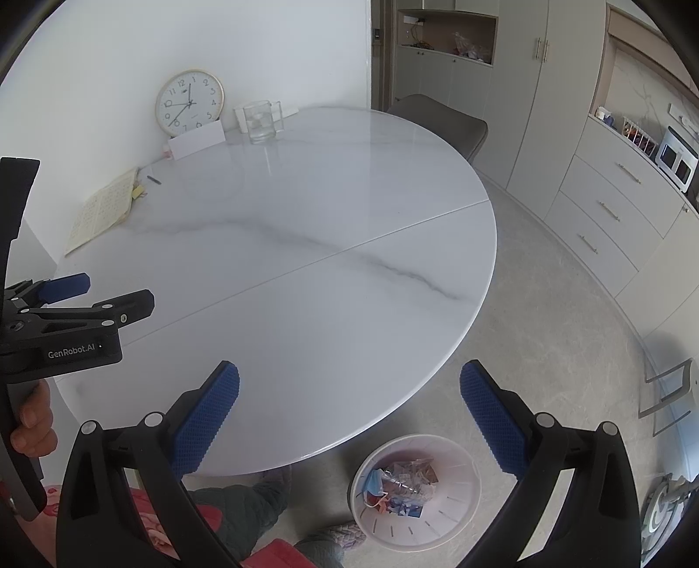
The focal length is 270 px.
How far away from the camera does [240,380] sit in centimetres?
30.0

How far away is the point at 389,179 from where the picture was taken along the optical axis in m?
0.54

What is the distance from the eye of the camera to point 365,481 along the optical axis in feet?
1.55

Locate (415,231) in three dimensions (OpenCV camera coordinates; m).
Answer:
(0.114, -0.096, 0.442)

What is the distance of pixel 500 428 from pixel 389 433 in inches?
38.23

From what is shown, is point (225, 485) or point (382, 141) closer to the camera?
point (382, 141)

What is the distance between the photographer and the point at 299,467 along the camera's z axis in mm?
824

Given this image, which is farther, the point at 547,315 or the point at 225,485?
the point at 547,315

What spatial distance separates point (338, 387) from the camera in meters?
0.30

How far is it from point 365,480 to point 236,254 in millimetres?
522

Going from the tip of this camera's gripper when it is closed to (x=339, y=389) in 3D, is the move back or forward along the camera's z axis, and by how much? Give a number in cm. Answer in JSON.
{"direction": "forward", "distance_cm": 16.5}

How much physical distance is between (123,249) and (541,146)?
216.8cm

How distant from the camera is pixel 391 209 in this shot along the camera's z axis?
1.569ft

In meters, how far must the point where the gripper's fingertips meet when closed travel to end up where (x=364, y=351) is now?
0.20

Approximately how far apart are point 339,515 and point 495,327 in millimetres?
1058

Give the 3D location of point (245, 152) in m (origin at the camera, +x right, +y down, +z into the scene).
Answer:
(-0.295, -0.390, 0.665)

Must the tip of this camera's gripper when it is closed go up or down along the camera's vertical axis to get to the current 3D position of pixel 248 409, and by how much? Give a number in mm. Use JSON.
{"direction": "down", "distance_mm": 105}

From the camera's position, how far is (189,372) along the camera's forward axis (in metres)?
0.30

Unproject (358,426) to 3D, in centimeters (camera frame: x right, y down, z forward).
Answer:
(1.0, 15.2, 26.8)

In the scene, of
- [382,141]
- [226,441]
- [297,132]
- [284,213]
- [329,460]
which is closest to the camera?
[226,441]

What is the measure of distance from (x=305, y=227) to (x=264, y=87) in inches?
28.71

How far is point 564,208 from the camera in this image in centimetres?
133.7

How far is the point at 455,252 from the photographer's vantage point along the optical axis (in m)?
0.41

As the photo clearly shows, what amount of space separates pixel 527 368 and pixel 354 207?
1.10 metres

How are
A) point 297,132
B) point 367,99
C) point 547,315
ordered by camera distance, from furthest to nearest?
point 547,315
point 367,99
point 297,132

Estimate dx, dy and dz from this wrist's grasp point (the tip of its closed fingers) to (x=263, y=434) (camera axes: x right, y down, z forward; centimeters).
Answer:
(-9.7, 12.8, 13.3)

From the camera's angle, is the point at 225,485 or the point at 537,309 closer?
the point at 225,485
